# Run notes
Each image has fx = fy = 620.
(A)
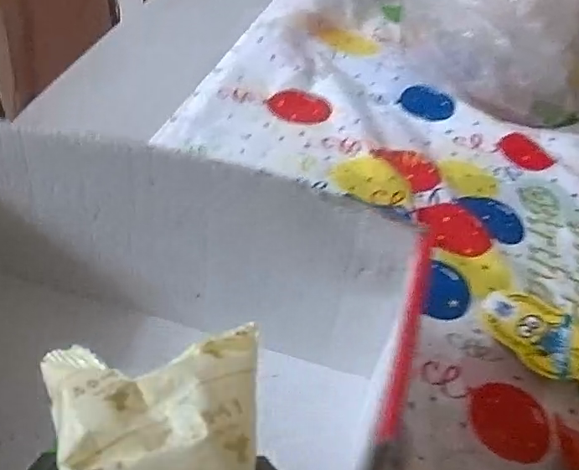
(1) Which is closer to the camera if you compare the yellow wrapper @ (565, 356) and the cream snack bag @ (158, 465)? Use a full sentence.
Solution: In the depth comparison of the yellow wrapper @ (565, 356) and the cream snack bag @ (158, 465), the closer one is the cream snack bag.
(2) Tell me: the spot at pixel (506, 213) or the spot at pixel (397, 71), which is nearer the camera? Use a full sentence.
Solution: In the comparison between the spot at pixel (506, 213) and the spot at pixel (397, 71), the closer to the camera is the spot at pixel (506, 213).
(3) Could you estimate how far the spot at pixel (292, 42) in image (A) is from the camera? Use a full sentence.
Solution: Measured from the camera, the spot at pixel (292, 42) in image (A) is 52 cm away.
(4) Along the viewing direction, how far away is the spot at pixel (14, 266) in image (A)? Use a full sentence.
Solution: The depth of the spot at pixel (14, 266) in image (A) is 32 cm.
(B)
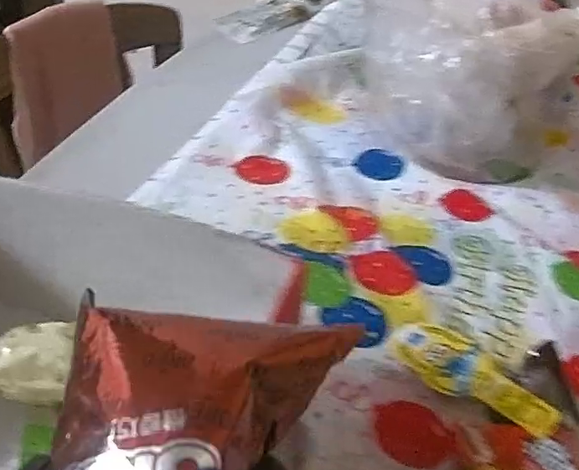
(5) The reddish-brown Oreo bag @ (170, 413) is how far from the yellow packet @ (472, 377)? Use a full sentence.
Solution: The real-world distance between the yellow packet @ (472, 377) and the reddish-brown Oreo bag @ (170, 413) is approximately 29 cm.
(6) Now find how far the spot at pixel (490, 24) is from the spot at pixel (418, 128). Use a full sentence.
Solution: A straight line from the spot at pixel (418, 128) to the spot at pixel (490, 24) would be 12 cm long.
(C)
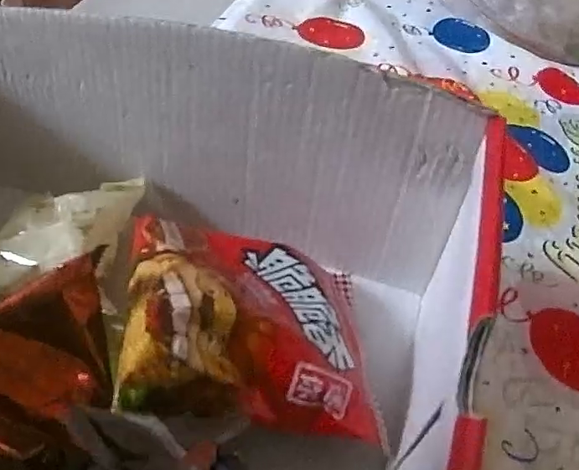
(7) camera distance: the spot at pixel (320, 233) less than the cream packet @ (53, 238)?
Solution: no
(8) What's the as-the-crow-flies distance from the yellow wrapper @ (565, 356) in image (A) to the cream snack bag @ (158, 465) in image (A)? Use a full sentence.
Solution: The real-world distance between the yellow wrapper @ (565, 356) in image (A) and the cream snack bag @ (158, 465) in image (A) is approximately 27 cm.
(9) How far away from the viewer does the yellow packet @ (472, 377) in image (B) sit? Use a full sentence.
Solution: The depth at the yellow packet @ (472, 377) in image (B) is 37 cm.
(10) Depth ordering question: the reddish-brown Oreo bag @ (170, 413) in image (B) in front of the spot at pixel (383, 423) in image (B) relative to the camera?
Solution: yes
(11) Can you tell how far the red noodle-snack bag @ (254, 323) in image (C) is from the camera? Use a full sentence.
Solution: Measured from the camera, the red noodle-snack bag @ (254, 323) in image (C) is 20 cm away.
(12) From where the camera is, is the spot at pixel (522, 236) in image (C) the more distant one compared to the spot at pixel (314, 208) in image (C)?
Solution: yes
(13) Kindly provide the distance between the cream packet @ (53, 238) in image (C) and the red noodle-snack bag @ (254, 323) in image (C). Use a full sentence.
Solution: A string stretched from the cream packet @ (53, 238) in image (C) to the red noodle-snack bag @ (254, 323) in image (C) would measure 9 cm.
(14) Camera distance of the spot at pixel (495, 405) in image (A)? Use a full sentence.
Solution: From the lens, the spot at pixel (495, 405) in image (A) is about 31 cm away.
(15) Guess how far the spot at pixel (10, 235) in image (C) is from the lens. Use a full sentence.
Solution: The camera is separated from the spot at pixel (10, 235) in image (C) by 24 cm.
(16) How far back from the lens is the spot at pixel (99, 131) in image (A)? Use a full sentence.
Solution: The spot at pixel (99, 131) in image (A) sits 44 cm from the camera.
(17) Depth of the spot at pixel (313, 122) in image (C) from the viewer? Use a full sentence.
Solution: The distance between the lens and the spot at pixel (313, 122) in image (C) is 24 cm.
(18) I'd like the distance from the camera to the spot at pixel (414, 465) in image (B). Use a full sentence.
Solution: Measured from the camera, the spot at pixel (414, 465) in image (B) is 33 cm away.
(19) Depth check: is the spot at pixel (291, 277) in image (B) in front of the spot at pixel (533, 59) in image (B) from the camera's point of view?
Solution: yes
